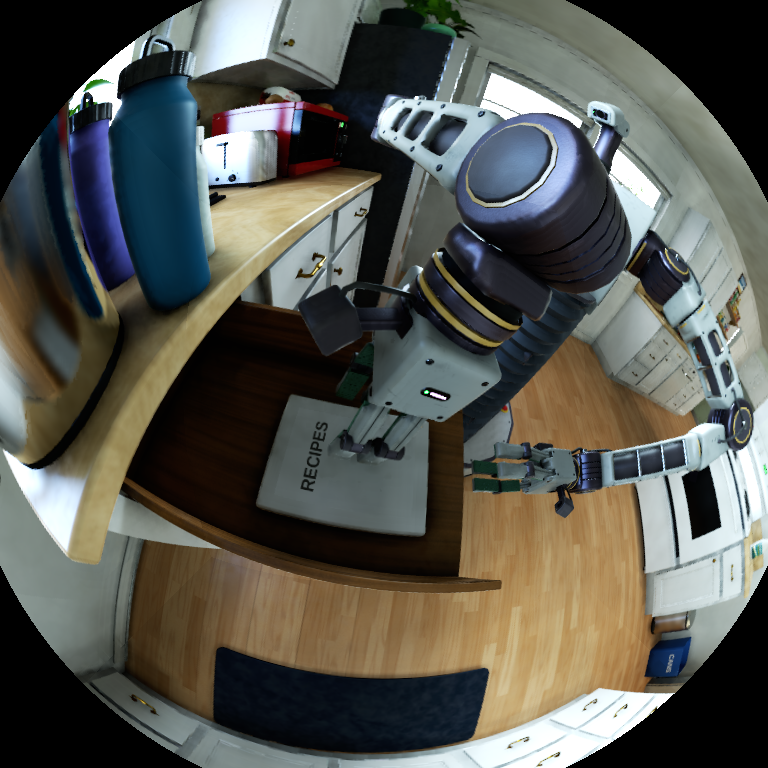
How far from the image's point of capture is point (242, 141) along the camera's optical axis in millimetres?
378

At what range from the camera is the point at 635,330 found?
1.638 m

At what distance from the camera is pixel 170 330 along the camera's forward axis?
0.554ft

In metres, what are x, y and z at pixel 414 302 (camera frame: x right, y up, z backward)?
(0.016, 0.042, -0.128)

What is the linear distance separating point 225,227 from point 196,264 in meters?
0.210

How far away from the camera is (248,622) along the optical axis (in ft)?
1.824

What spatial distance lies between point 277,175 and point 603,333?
322.5 cm

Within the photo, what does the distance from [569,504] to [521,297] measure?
1.175 feet

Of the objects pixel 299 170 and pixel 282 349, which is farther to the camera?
pixel 299 170

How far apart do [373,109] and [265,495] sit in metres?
1.427

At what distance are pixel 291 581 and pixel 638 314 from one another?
11.023 feet

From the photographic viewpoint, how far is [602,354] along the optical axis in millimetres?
2120

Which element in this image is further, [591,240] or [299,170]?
[299,170]

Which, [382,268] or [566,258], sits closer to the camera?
[566,258]

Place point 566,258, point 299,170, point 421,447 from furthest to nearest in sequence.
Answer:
point 299,170
point 421,447
point 566,258

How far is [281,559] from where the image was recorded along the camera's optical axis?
16.0cm

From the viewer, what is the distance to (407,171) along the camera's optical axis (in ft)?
3.014

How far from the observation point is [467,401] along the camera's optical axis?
0.486 feet

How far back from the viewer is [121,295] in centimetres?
18.1

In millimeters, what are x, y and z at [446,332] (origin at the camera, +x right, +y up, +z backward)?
(31, 25, -121)

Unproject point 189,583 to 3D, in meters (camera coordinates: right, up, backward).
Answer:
(-0.760, -0.780, -0.570)

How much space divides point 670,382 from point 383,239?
3610 mm

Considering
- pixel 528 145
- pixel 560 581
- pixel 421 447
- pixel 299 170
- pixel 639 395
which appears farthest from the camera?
pixel 639 395
